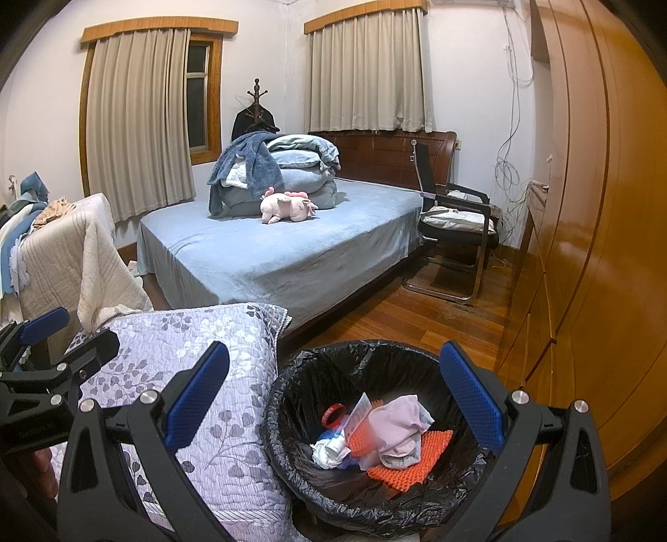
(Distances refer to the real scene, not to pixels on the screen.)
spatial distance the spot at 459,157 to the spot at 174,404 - 8.0 ft
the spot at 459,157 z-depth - 6.3 ft
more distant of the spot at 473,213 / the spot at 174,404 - the spot at 473,213
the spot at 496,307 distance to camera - 4.6 ft
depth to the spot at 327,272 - 3.7 ft
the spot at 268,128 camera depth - 8.5 ft
